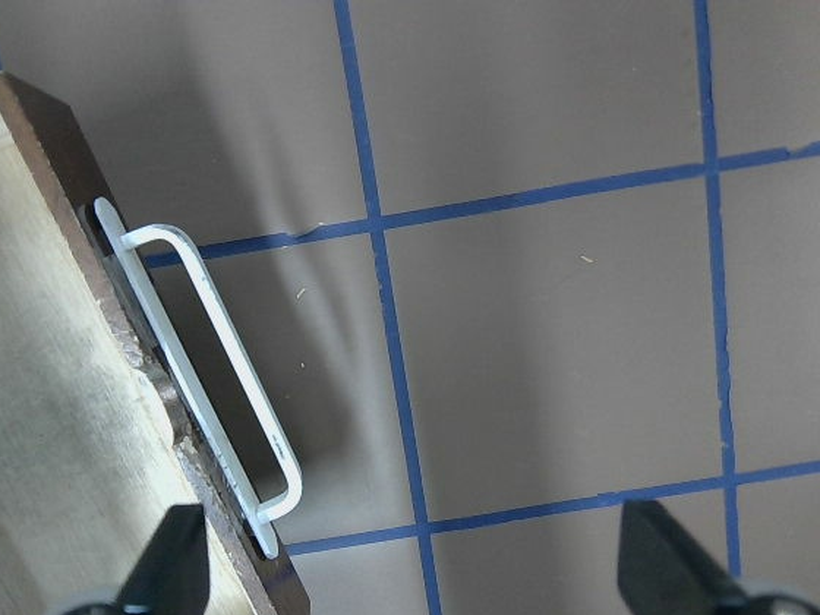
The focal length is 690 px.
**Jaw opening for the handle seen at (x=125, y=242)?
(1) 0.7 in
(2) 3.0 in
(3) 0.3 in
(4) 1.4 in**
4

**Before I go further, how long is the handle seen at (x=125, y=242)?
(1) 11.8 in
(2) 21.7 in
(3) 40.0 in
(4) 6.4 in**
4

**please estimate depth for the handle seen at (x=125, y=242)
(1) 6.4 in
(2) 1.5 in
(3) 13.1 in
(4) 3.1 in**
3

